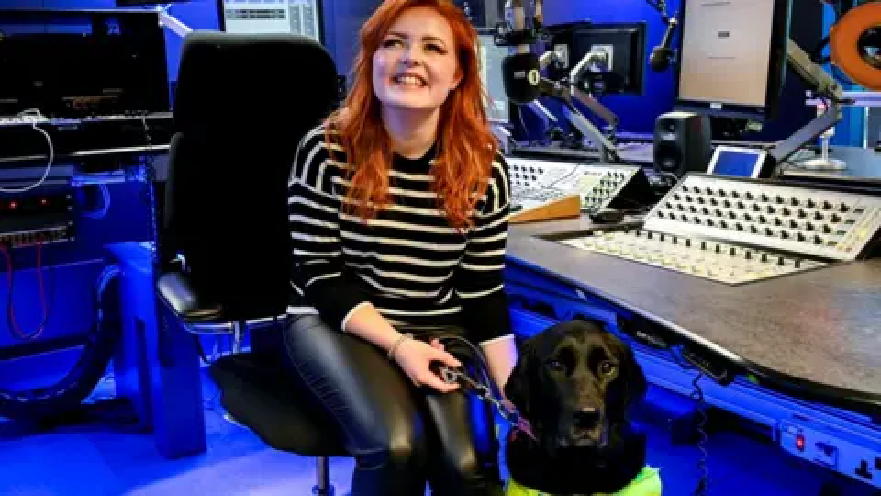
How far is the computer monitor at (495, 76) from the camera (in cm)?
302.0
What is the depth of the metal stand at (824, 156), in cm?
212.8
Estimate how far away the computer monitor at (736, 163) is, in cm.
200.8
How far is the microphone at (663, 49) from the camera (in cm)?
247.3
